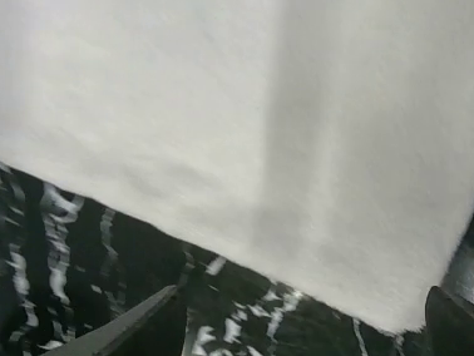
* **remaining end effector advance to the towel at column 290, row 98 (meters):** 0.10
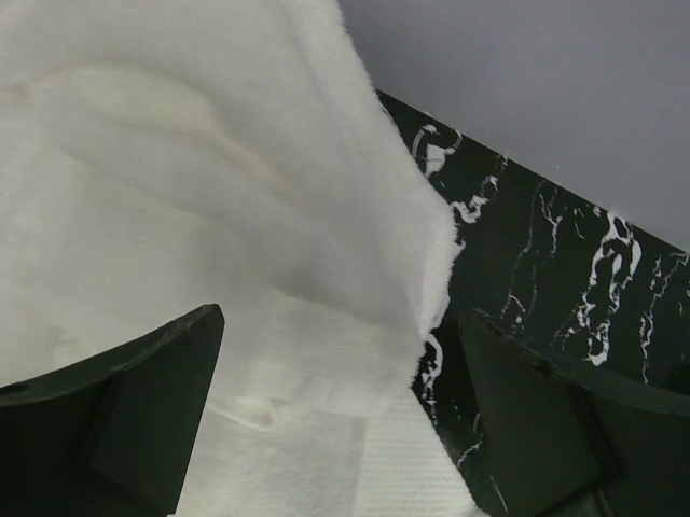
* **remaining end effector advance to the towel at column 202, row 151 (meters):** 0.10
